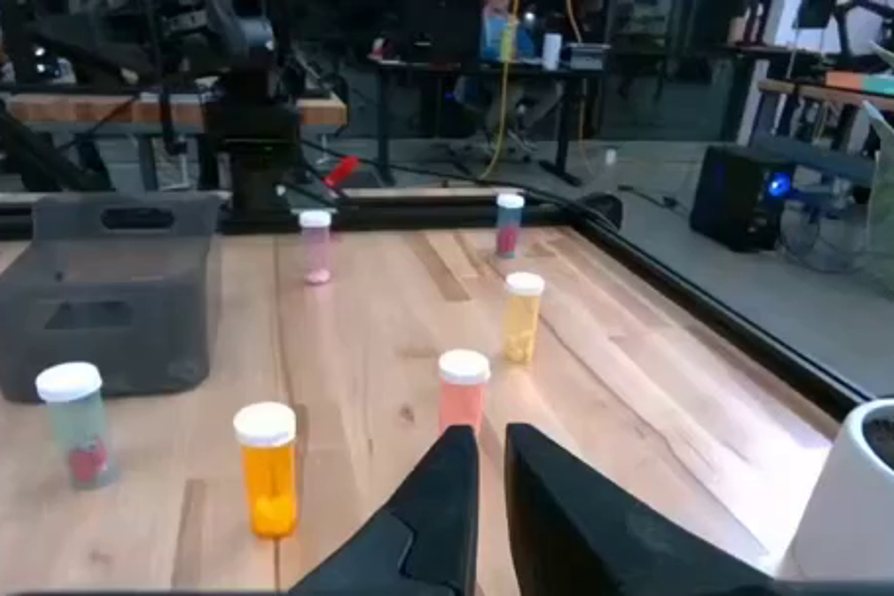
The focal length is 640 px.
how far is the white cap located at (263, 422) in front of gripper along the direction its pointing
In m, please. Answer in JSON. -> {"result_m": 0.151}
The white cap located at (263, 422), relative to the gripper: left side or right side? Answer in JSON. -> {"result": "left"}
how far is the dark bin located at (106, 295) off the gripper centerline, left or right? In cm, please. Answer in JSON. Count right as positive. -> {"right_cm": -20.2}
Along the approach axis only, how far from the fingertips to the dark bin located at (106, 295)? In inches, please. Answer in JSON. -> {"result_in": 9.9}
